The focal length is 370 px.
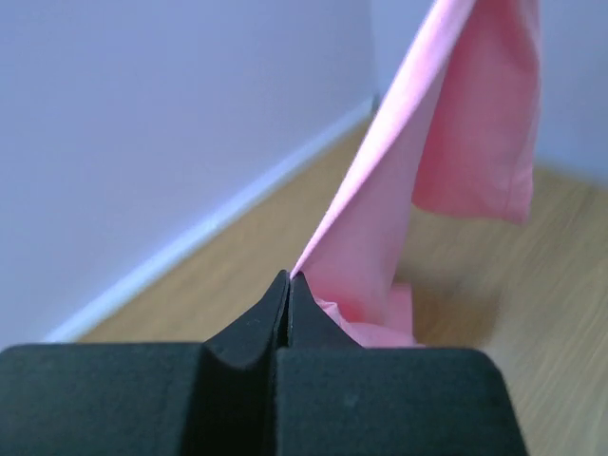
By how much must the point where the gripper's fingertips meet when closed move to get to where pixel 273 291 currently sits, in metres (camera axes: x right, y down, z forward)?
(-0.005, 0.002, -0.031)

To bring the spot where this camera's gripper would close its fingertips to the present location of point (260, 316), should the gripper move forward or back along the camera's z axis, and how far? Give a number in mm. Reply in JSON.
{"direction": "back", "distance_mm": 54}

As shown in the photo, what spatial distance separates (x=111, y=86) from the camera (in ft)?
1.874

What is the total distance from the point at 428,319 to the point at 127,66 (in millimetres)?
613

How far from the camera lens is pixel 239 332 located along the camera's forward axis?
0.086m

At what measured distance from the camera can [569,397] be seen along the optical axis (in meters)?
0.469

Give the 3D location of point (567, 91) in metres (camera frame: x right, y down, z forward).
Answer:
(0.448, -0.244, 0.632)

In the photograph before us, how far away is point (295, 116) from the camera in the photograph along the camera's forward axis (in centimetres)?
84.7

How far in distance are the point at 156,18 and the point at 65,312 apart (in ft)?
1.793

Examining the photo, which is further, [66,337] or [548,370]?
[66,337]

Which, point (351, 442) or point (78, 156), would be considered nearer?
point (351, 442)

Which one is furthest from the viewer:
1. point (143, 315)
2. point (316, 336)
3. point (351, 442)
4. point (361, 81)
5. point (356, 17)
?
point (361, 81)

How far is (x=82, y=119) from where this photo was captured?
566 mm

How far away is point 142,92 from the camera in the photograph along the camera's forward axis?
0.605 metres

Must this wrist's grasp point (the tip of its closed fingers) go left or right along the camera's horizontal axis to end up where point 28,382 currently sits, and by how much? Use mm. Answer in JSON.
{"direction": "left", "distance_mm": 18}

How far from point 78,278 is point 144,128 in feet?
1.005

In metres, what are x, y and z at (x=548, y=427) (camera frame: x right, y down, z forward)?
(0.298, 0.239, 0.453)

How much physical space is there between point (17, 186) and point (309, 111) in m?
0.581

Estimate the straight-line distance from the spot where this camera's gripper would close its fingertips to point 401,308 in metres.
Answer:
0.479

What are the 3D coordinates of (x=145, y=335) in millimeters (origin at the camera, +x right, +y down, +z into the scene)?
(-289, 184, 663)

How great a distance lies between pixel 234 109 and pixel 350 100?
0.338 metres

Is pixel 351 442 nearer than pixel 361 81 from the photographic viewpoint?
Yes

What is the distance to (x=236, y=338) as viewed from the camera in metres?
0.081

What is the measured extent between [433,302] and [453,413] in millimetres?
605

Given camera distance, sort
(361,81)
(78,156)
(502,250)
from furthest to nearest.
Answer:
(361,81) → (502,250) → (78,156)

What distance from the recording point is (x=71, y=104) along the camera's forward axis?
54.8cm

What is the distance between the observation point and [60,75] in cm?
52.2
